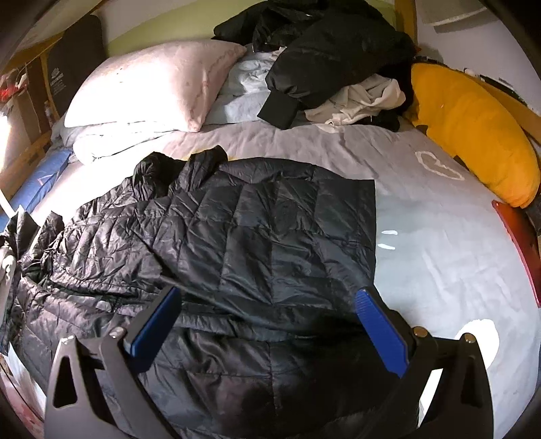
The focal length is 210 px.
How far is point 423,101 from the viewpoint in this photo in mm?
414

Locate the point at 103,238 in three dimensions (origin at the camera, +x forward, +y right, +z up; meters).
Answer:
(0.228, -0.236, -0.015)

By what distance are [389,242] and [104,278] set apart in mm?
338

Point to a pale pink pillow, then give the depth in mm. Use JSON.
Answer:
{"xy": [152, 81], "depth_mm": 420}

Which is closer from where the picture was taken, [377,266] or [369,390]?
[369,390]

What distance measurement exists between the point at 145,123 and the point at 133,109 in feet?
0.215

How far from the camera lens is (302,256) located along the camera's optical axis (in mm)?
177

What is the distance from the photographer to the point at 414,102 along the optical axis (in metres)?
0.458

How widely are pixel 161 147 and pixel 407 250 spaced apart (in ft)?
1.918

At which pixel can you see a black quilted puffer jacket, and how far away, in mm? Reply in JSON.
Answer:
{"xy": [236, 236], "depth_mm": 199}

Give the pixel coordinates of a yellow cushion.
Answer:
(473, 128)

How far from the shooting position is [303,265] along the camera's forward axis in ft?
0.561

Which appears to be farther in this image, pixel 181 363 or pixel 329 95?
pixel 329 95

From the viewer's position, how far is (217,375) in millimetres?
103

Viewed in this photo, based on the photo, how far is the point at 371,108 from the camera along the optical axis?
45.3cm

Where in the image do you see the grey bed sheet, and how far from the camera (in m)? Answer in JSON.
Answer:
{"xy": [439, 263], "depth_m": 0.171}

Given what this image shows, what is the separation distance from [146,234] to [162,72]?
0.522 meters

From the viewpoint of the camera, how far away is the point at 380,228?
8.52 inches

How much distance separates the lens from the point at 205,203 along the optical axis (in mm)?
243

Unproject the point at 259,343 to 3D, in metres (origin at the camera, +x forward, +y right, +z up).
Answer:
(0.120, -0.006, -0.075)

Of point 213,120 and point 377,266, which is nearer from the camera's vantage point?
point 377,266
